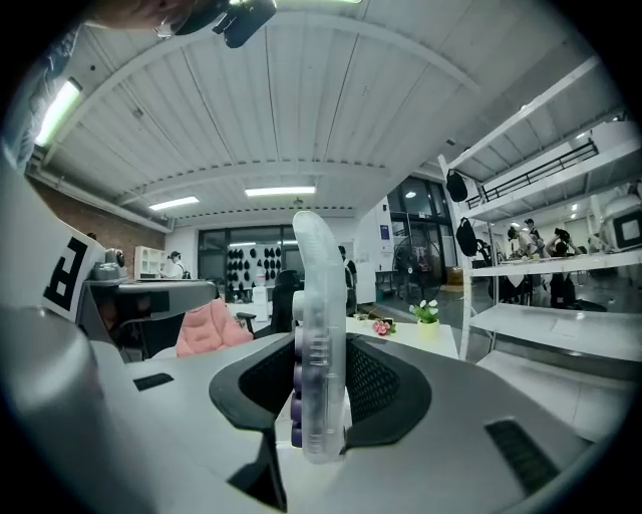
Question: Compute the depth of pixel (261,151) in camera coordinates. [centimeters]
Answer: Around 183.3 cm.

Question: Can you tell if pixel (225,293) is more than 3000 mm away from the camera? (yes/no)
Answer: Yes.

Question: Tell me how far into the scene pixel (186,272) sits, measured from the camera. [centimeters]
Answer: Around 251.4 cm.

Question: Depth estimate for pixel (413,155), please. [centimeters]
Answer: Around 180.0 cm.

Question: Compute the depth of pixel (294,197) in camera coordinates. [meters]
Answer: Around 3.375 m.

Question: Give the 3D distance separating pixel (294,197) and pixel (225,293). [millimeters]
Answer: Around 3220 mm.

